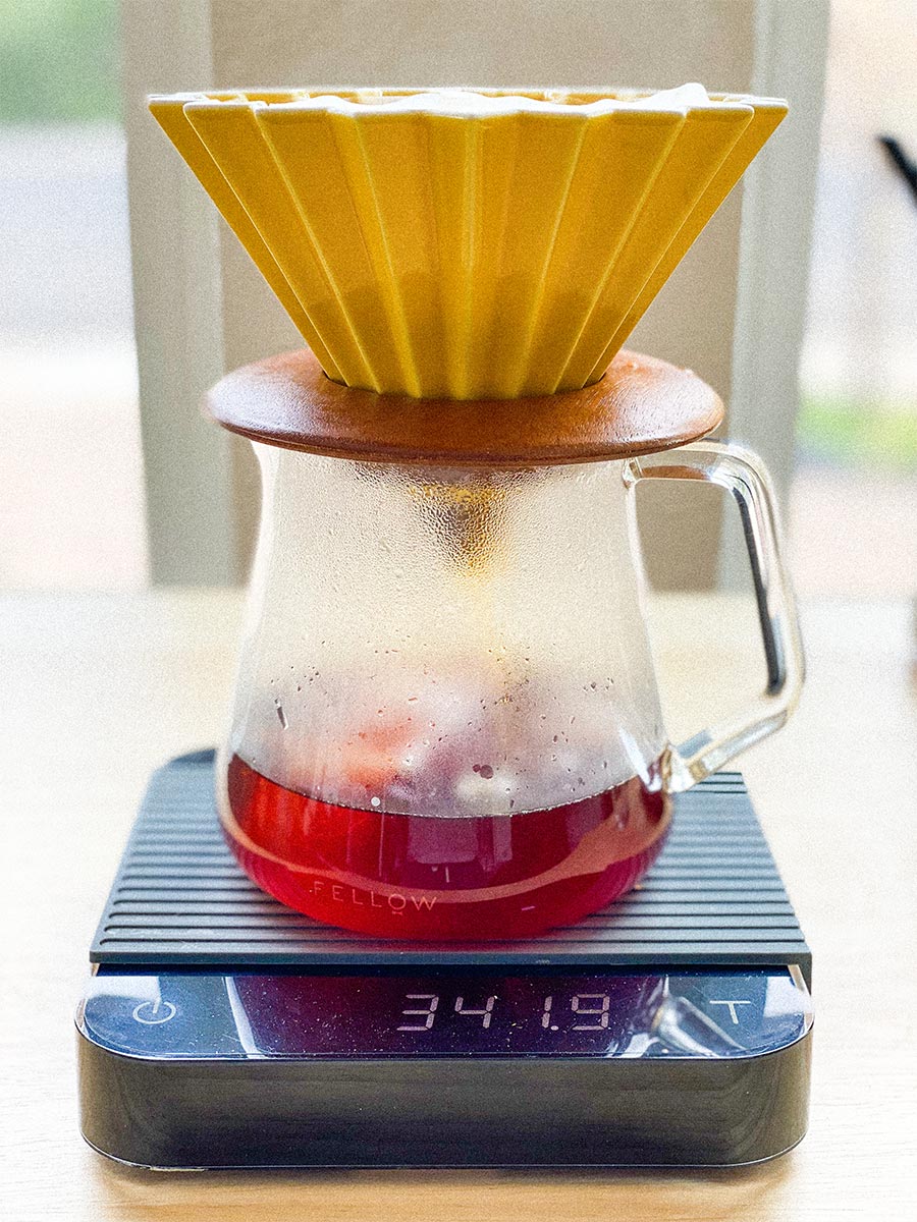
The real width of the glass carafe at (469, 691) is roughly 12.1 centimetres.
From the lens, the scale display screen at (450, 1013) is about 38.2 centimetres away.
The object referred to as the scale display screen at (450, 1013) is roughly 13.1 centimetres long.
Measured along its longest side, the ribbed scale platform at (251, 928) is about 13.2 centimetres.
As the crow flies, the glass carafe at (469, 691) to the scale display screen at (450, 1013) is 5.9 centimetres.
